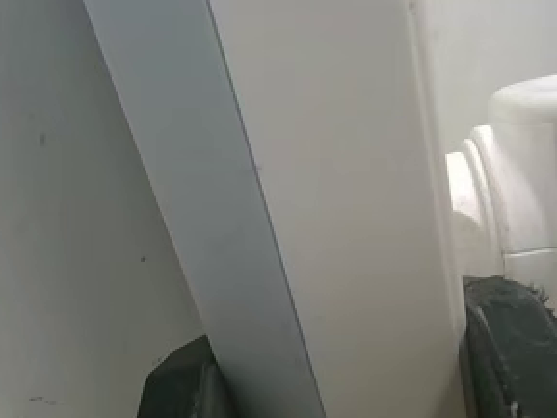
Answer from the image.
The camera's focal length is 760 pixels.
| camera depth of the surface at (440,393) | 8.1 cm |
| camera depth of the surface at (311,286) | 7.5 cm |
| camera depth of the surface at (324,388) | 7.8 cm |
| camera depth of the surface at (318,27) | 7.0 cm |
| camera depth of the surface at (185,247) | 8.0 cm |
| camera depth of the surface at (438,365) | 8.0 cm |
